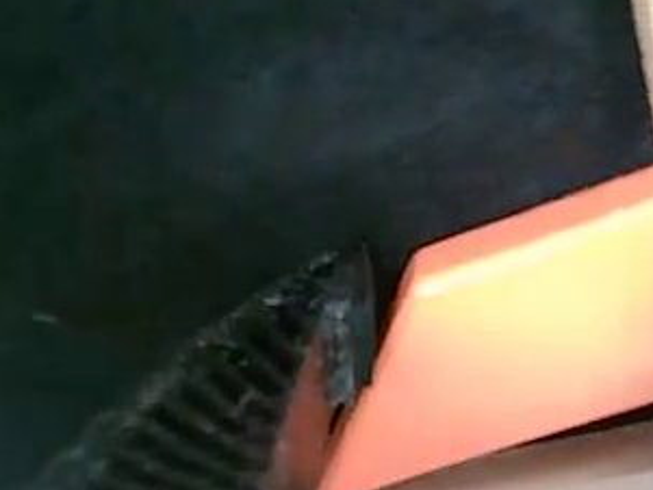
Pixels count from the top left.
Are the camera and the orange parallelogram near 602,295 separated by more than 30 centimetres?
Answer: No.
